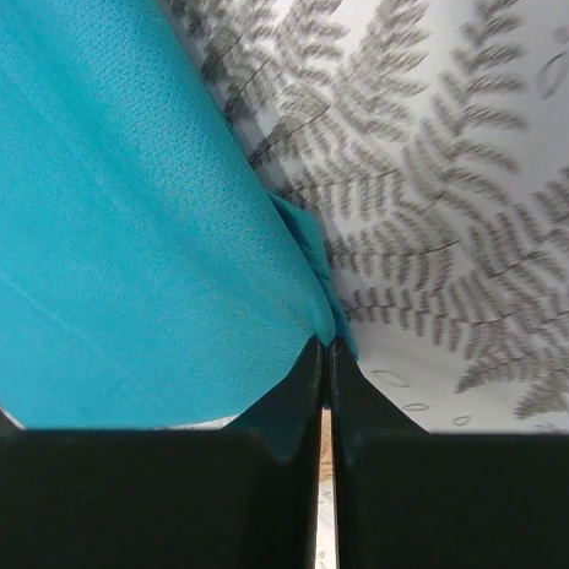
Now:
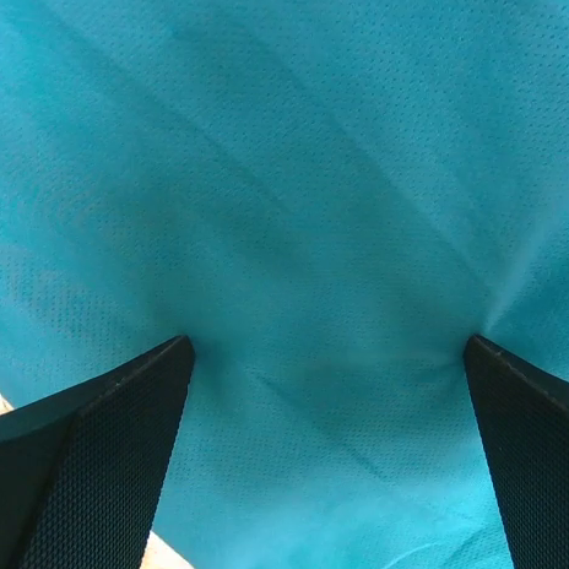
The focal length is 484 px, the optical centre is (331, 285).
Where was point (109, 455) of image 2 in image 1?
on the gripper
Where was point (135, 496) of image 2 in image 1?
on the gripper
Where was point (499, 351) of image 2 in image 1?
on the gripper
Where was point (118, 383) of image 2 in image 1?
on the gripper
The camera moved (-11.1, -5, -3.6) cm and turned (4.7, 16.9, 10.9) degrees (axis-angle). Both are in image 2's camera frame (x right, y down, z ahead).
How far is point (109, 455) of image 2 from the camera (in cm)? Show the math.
Same point in image 1: it moves with the camera, so can't triangulate
Estimated depth ~ 9.5 cm
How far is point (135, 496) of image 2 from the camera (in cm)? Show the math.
Same point in image 1: it moves with the camera, so can't triangulate
Estimated depth ~ 10.7 cm
